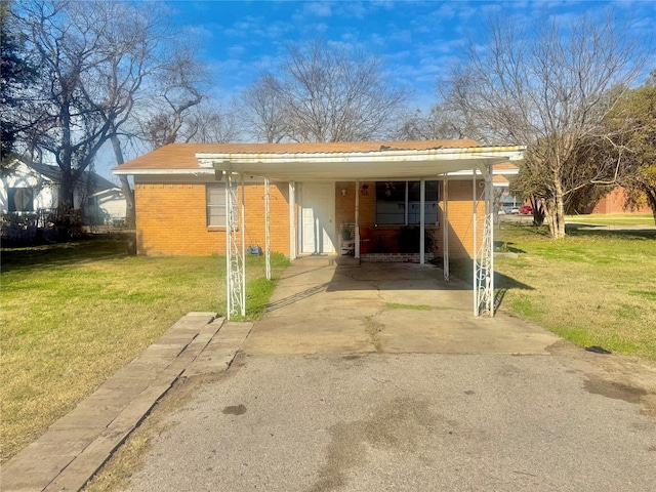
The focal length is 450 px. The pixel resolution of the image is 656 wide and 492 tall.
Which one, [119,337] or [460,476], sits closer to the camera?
[460,476]

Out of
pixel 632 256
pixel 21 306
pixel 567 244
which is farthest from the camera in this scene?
pixel 567 244

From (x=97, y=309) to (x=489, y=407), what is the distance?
6.37 metres

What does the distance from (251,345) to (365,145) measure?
38.2 ft

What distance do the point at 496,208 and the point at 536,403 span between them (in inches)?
910

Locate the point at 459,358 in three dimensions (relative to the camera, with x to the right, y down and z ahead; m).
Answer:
(1.44, 1.23, 4.99)

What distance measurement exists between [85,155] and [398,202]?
20838 mm

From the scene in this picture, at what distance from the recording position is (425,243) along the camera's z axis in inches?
541

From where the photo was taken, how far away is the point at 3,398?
13.0 ft

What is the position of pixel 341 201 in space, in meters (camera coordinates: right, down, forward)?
(0.43, -1.38, 14.09)

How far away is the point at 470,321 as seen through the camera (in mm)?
6609

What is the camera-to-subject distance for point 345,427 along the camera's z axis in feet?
11.2

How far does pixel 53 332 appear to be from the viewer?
609 centimetres

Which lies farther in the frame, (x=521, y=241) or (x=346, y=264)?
(x=521, y=241)

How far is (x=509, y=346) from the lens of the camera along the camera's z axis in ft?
17.7

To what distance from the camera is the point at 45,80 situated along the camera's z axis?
18.5m

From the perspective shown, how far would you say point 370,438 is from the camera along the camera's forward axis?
3264 millimetres

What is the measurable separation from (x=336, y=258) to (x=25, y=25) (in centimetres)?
1907

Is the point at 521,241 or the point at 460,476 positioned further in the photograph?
the point at 521,241

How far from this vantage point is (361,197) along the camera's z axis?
13984 millimetres

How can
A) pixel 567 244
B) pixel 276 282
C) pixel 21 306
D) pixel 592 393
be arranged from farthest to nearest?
1. pixel 567 244
2. pixel 276 282
3. pixel 21 306
4. pixel 592 393

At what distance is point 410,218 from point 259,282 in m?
6.03

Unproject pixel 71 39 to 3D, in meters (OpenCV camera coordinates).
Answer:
(-13.07, -10.52, 23.16)
